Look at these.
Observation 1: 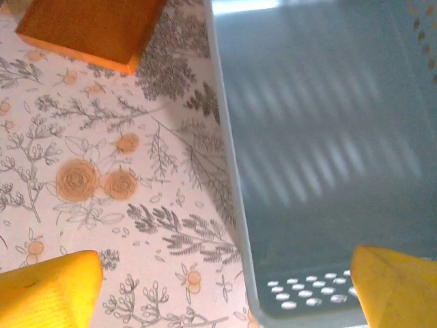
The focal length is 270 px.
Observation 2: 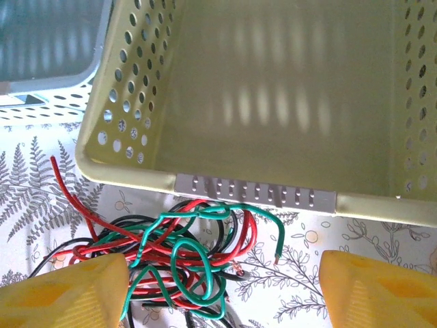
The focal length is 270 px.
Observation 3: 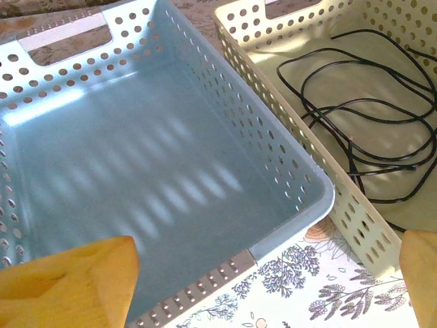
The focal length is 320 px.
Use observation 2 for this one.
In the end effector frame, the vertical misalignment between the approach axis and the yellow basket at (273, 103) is 2.3 centimetres up.
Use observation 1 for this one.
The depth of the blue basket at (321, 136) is 24.7 centimetres.
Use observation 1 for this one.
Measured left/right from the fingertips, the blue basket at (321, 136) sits 9.1 centimetres to the right.
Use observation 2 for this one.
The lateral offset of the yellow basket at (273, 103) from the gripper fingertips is 4.5 centimetres to the right.
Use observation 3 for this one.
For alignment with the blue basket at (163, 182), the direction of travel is left.
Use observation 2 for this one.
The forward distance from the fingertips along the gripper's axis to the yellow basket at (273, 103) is 15.5 centimetres.
